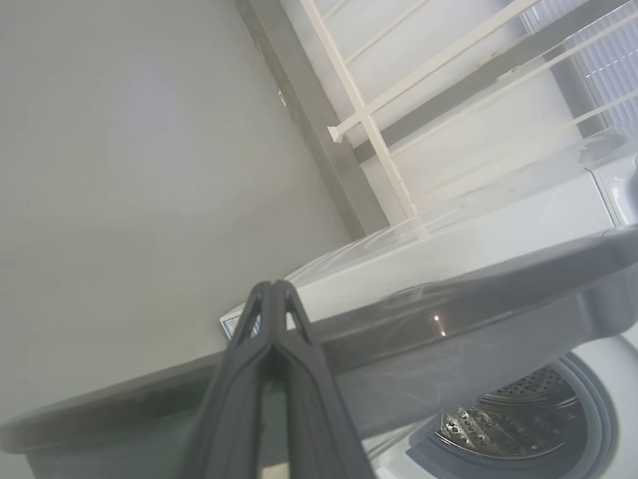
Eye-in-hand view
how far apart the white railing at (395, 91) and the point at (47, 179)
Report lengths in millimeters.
921
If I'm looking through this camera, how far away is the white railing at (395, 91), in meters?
1.022
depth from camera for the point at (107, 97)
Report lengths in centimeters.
70.7
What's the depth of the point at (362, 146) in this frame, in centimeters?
115.5
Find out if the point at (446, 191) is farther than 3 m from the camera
no
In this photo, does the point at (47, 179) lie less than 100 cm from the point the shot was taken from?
yes
